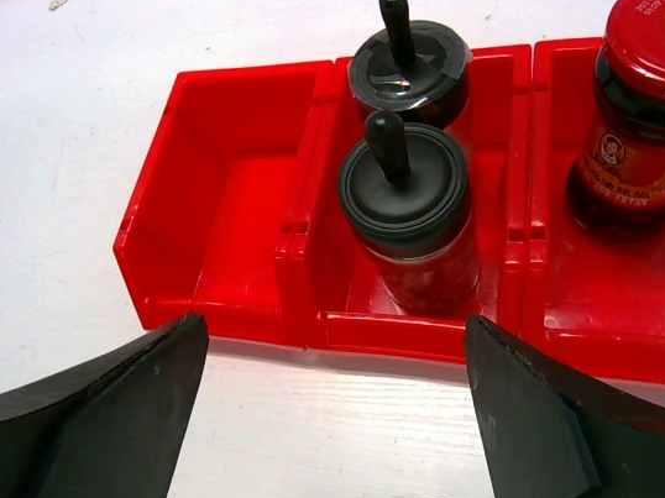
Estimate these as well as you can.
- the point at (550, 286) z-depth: 0.285 m.
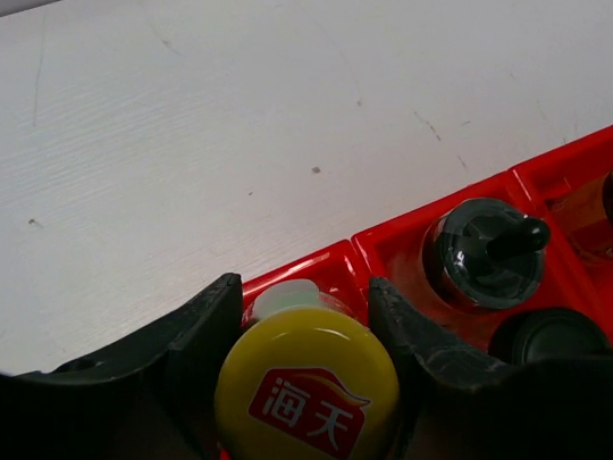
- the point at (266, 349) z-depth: 0.085 m.
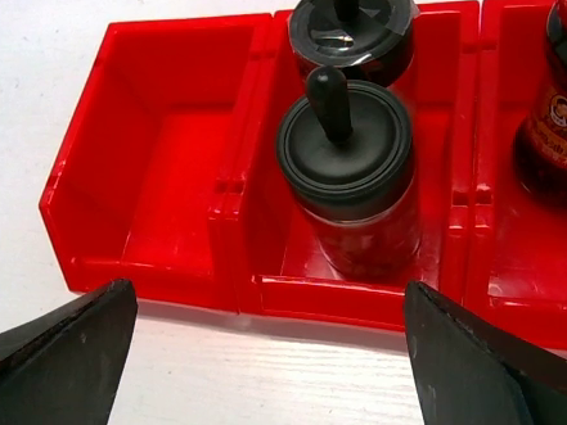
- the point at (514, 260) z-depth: 0.285 m.
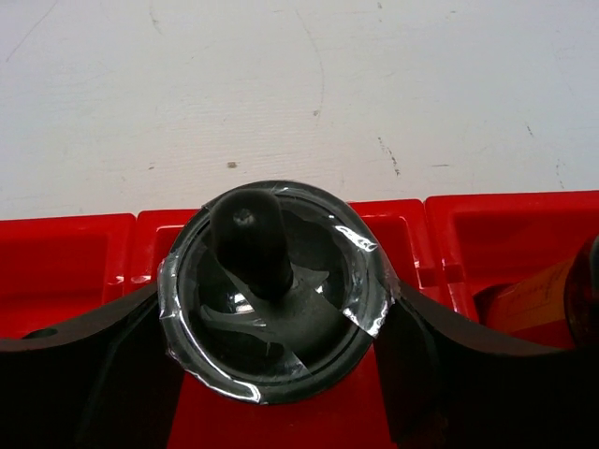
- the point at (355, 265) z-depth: 0.104 m.
